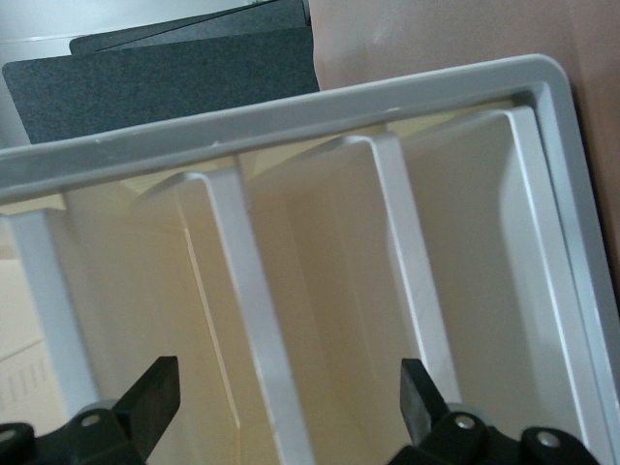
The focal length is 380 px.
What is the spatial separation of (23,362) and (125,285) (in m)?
0.081

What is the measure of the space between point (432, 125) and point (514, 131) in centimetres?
3.6

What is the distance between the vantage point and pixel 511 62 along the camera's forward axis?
0.516 feet

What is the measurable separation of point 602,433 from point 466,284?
95mm

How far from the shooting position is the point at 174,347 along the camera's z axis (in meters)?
0.241

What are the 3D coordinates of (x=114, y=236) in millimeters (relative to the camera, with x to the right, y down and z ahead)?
(-98, 0, 185)

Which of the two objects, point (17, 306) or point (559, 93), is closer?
point (559, 93)

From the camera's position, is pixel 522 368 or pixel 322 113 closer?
pixel 322 113

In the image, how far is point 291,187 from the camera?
0.865 ft

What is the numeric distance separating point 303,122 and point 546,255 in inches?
5.02

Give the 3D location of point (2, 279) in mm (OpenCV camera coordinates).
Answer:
(-159, 22, 190)

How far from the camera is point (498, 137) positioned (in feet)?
0.580

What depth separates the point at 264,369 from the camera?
14.9cm

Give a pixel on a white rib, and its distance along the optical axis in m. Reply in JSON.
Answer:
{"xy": [257, 321], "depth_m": 0.148}

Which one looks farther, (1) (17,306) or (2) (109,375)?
(1) (17,306)

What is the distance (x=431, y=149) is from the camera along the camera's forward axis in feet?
0.697

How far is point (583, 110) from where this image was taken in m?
0.165

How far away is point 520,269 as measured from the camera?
0.191 metres
